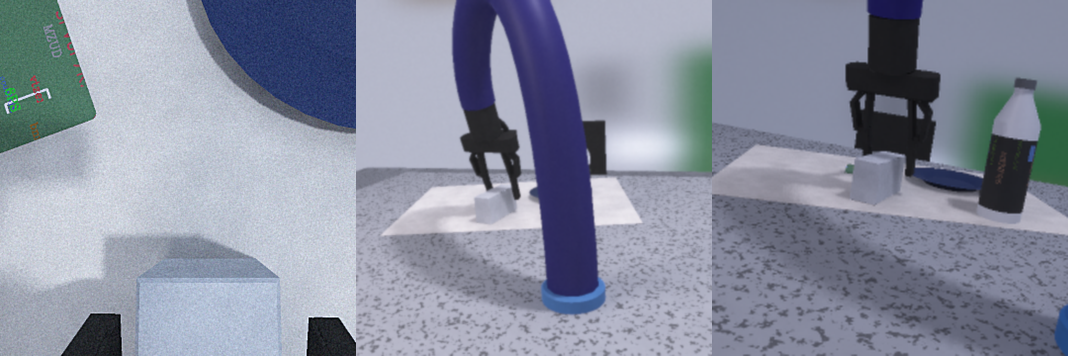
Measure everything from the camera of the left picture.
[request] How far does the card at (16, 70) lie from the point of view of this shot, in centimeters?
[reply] 17.6 cm
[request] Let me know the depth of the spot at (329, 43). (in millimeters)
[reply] 160 mm
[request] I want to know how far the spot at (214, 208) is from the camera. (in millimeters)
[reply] 160 mm
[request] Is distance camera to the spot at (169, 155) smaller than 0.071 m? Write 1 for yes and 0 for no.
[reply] 0
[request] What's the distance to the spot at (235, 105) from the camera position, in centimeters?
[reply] 16.5 cm
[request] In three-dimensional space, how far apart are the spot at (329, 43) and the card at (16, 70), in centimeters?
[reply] 14.5 cm
